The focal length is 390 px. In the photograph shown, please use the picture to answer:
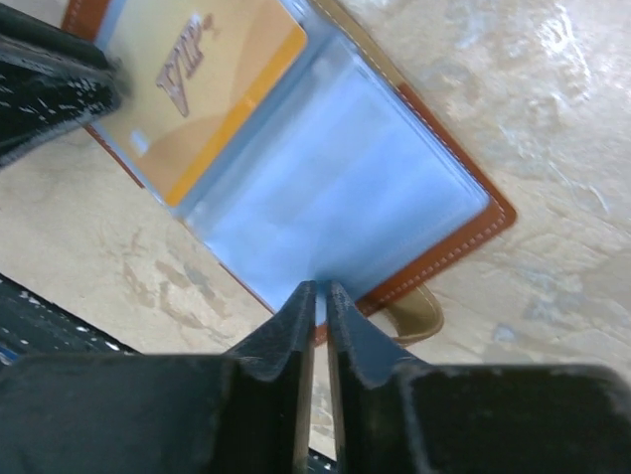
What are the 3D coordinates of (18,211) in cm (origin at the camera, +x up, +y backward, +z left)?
(1.3, -20.0, 15.2)

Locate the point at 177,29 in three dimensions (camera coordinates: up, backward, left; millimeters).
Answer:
(65, -124, 44)

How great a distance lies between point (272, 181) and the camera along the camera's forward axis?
136mm

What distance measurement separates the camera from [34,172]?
185 millimetres

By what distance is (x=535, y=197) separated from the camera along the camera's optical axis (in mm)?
122

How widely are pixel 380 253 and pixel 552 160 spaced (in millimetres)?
61

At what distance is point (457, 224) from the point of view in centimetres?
12.9

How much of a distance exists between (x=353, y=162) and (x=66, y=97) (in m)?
0.09

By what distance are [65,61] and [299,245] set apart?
9.2 cm

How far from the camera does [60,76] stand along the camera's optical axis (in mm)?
116

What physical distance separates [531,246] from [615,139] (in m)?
0.04

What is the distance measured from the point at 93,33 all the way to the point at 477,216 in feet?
0.48

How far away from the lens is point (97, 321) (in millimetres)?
220

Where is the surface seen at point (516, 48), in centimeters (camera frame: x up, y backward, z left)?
(5.2, -10.7, -5.6)

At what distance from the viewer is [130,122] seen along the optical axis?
147 millimetres

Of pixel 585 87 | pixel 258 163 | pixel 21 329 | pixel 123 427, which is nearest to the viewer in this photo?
pixel 123 427

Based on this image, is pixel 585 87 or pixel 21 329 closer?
pixel 585 87

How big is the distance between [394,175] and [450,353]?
0.08 m

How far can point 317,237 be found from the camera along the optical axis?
140 mm

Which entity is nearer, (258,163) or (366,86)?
(366,86)

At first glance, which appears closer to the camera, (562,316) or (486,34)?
(486,34)

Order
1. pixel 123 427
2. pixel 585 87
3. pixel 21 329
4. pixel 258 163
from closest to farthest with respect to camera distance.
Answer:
pixel 123 427 < pixel 585 87 < pixel 258 163 < pixel 21 329

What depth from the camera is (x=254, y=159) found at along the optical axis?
134 millimetres
